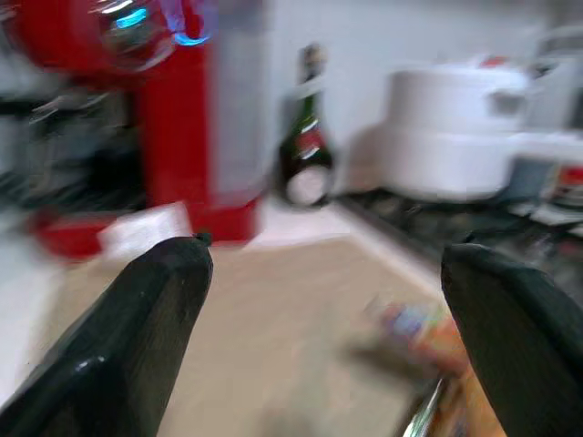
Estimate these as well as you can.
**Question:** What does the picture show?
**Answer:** A blurry kitchen counter with a red appliance, a dark bottle and white cookware on a stove, seen between two dark gripper fingers.

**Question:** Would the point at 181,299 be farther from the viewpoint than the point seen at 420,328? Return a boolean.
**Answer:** false

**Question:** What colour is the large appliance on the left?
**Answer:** The appliance is red.

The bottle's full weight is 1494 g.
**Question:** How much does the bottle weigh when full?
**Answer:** The bottle weighs 1494 g when full.

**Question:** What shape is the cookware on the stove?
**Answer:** Round, roughly cylindrical

